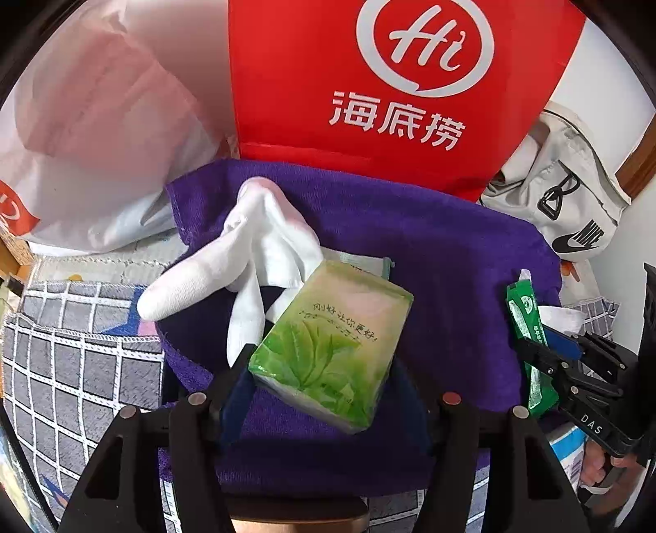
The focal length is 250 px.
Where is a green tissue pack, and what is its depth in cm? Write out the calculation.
Pixel: (332, 340)
Endpoints: (281, 314), (389, 367)
Apparent size = √((389 - 281)² + (367 - 314)²) = 120 px
Actual size ≈ 5.0 cm
Depth = focal length · actual size / apparent size = 250 · 5.0 / 120 = 10.4 cm
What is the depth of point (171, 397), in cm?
10.7
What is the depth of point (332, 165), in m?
0.179
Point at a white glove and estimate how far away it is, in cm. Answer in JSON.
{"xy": [254, 254], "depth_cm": 13.4}
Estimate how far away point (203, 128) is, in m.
0.149
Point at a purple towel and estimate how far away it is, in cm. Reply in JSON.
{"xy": [431, 254], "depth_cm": 20.1}
